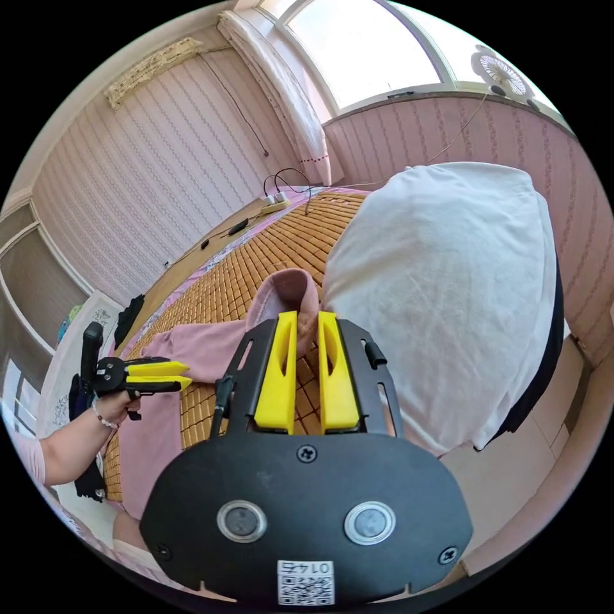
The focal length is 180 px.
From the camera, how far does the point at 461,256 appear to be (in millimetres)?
115

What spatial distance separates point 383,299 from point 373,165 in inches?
67.87

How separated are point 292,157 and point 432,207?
2380 millimetres

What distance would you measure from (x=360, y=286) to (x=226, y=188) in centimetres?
225.0

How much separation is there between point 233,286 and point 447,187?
2.317 ft

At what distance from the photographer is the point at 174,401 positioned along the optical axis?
0.392m

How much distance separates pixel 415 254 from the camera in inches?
5.77

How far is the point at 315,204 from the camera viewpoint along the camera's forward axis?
0.841 meters

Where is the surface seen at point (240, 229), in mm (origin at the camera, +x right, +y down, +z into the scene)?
(-478, -593, 1143)

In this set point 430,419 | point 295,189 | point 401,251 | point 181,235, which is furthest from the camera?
point 181,235

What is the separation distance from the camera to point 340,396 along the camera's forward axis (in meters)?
0.067

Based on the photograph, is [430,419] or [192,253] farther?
[192,253]

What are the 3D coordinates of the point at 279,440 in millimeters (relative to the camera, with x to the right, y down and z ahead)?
(-9, 40, 48)

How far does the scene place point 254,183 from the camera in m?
1.744

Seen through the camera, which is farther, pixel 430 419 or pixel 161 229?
pixel 161 229

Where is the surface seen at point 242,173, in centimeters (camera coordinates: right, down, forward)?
(-75.3, -161.3, 161.2)

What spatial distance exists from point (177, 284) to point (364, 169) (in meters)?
1.890

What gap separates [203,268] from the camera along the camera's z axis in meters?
1.006

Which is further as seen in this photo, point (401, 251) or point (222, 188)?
point (222, 188)

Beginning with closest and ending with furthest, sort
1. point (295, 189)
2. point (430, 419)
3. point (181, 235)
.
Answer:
point (430, 419) < point (295, 189) < point (181, 235)

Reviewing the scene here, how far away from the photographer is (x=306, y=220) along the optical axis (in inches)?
29.85

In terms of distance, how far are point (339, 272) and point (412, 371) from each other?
147mm

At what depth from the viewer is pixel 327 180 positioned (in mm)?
1524
